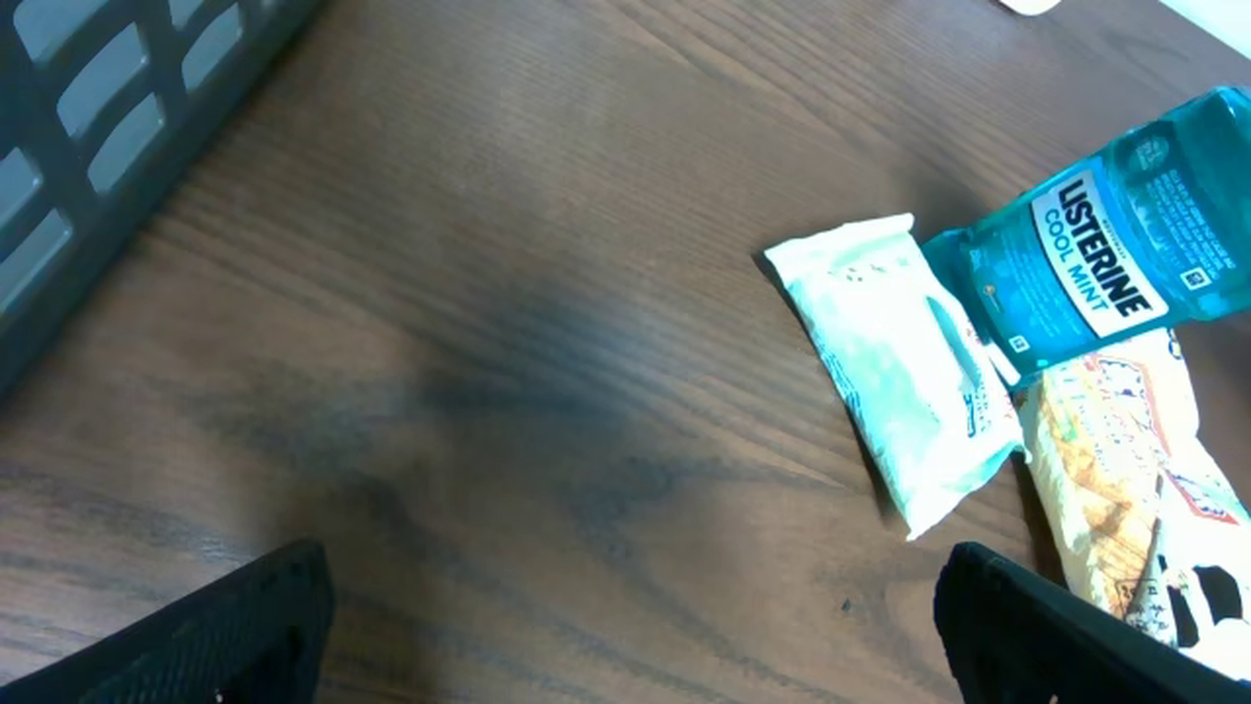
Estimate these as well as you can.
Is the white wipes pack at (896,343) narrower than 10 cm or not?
yes
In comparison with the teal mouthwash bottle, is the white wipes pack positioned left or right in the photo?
left
